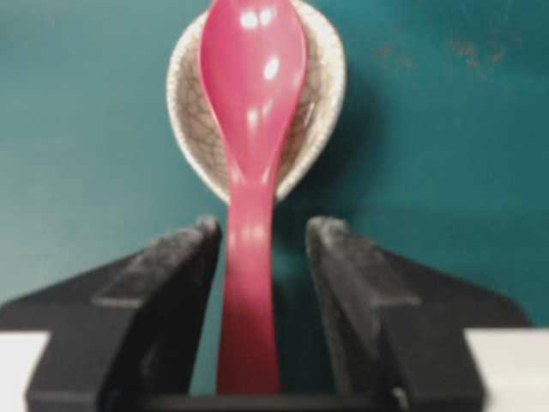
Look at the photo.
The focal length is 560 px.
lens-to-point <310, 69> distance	8.3 inches
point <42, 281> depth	8.0 inches
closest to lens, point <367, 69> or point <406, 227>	point <406, 227>
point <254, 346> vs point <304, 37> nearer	point <254, 346>
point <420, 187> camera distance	8.1 inches
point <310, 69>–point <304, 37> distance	0.5 inches
